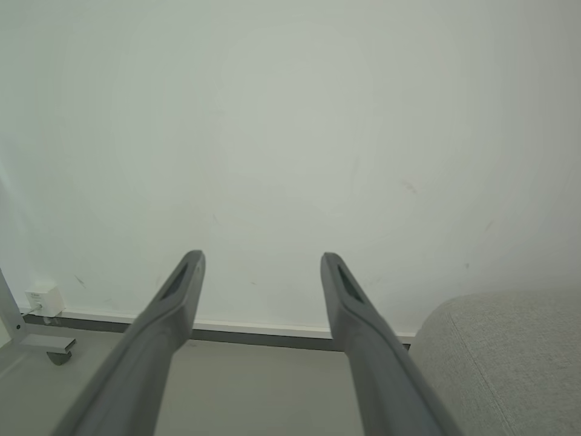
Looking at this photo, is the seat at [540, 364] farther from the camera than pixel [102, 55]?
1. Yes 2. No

2. No

